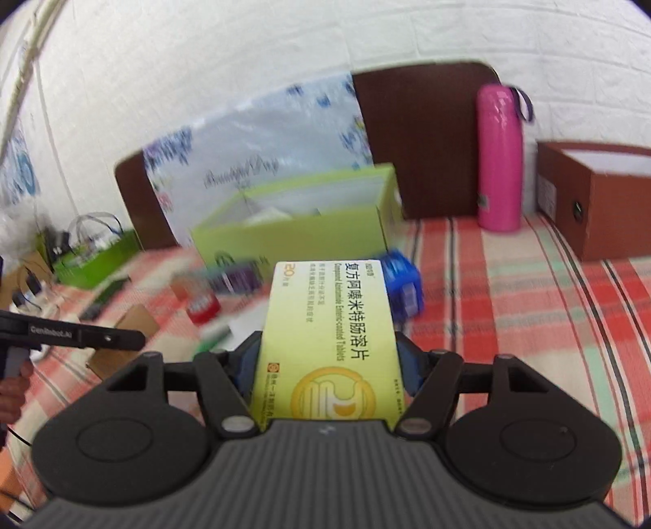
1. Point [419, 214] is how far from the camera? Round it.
46 centimetres
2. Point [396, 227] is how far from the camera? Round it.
39 centimetres
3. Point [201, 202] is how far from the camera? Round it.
58 centimetres
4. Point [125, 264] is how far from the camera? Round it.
68 centimetres
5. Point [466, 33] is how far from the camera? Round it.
31 centimetres
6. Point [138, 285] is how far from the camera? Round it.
53 centimetres
